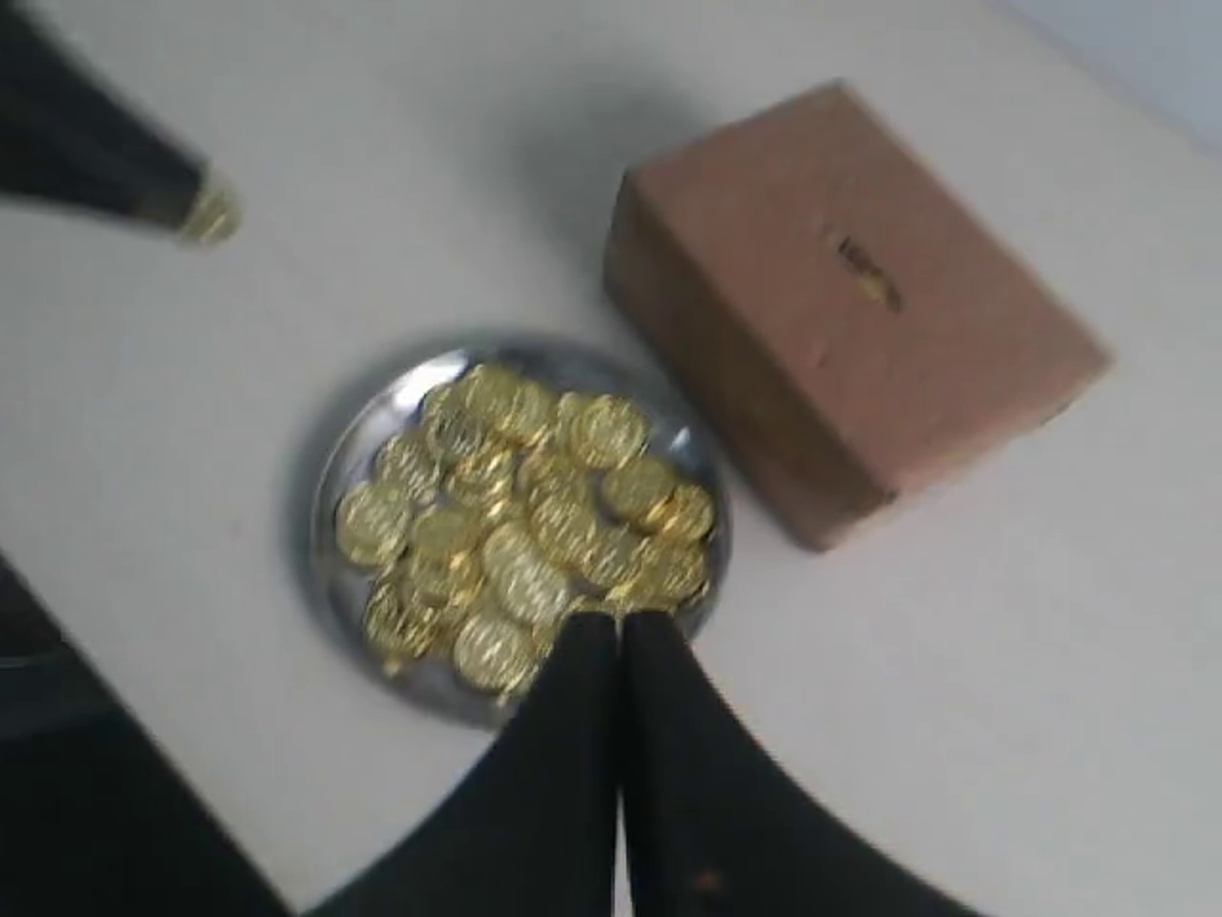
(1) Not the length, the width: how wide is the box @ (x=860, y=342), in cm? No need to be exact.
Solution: 16 centimeters
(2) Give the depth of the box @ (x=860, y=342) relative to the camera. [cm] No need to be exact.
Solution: 42 centimeters
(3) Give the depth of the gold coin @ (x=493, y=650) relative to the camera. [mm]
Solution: 444 millimeters
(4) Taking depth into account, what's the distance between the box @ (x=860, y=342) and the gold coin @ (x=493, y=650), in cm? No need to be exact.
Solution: 22 centimeters
